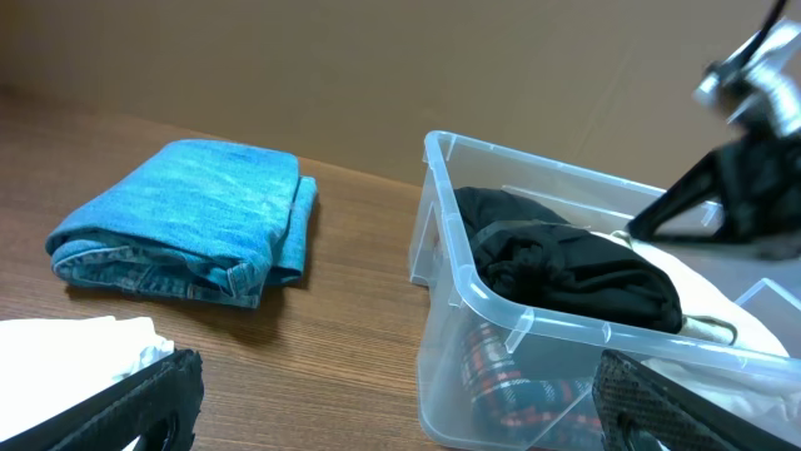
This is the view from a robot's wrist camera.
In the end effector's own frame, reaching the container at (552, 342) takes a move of 3.1in right, 2.9in down and 3.6in forward.
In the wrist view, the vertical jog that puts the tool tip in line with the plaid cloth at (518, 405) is 5.2in down.
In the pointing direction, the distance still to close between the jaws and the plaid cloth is 4.0in.
